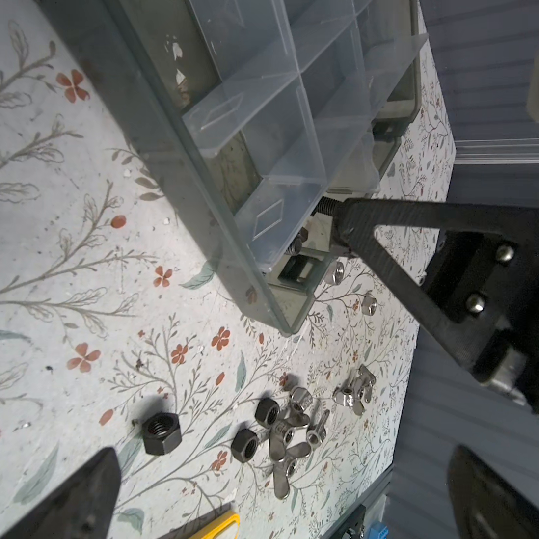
Q1. How far does the silver nut at (369, 304) sit to either side of the jaws?
A1. 12.2 centimeters to the right

Q2. Is the robot's tool lined up with the black hex nut at (163, 427), allowing 5 centimeters of error? Yes or no?
A2. no

